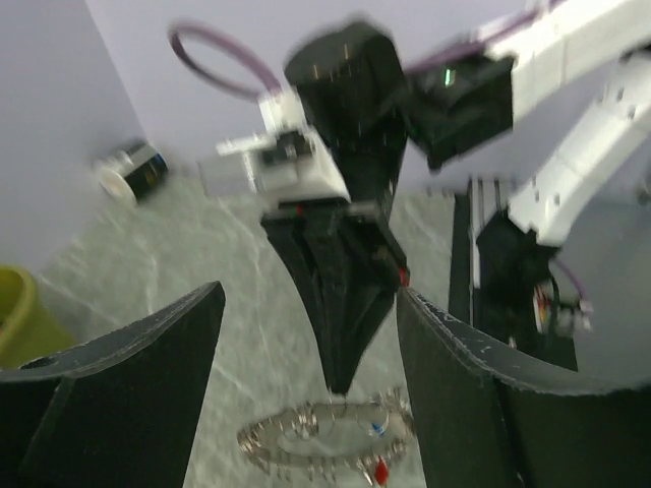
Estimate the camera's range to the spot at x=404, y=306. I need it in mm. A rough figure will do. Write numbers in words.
One hundred thirty-six millimetres.
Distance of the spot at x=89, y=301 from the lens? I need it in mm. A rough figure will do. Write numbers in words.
Six hundred fifty-four millimetres.
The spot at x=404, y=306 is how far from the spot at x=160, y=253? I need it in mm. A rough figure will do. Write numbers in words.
Six hundred sixty-six millimetres.
